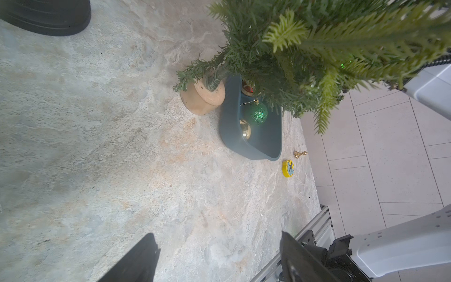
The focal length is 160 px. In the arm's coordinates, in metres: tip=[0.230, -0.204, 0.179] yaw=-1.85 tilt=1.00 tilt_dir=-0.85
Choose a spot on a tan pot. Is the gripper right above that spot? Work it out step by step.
Tan pot: pixel (204, 97)
Going straight down, the gripper lands at: (140, 217)
Gap right in the picture: about 0.065 m
Gap up in the picture: about 0.182 m
Picture right, in the arm's axes = (cos(yaw), sin(yaw)) = (cos(-1.85), sin(-1.85)) = (-0.276, -0.961)
Picture up, in the arm's axes = (-sin(yaw), cos(yaw)) = (0.961, -0.276)
Move = gap right * picture right + gap up * picture up = 0.065 * (-0.276, -0.961) + 0.182 * (0.961, -0.276) = (0.157, -0.113) m
New position = tip + move = (0.230, -0.204) + (0.157, -0.113) = (0.387, -0.317) m
Length of the move = sqrt(0.157^2 + (-0.113)^2) = 0.193 m
Lined up (within 0.02 m)? 0.193 >= 0.02, so no
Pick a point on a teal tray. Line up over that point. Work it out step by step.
Teal tray: pixel (229, 127)
Going straight down, the gripper lands at: (140, 217)
Gap right in the picture: about 0.138 m
Gap up in the picture: about 0.154 m
Picture right, in the arm's axes = (cos(yaw), sin(yaw)) = (cos(-1.85), sin(-1.85)) = (-0.276, -0.961)
Picture up, in the arm's axes = (-sin(yaw), cos(yaw)) = (0.961, -0.276)
Move = gap right * picture right + gap up * picture up = 0.138 * (-0.276, -0.961) + 0.154 * (0.961, -0.276) = (0.110, -0.175) m
New position = tip + move = (0.230, -0.204) + (0.110, -0.175) = (0.340, -0.379) m
Length of the move = sqrt(0.110^2 + (-0.175)^2) = 0.207 m
Lined up before the move (within 0.02 m)? 0.207 >= 0.02, so no
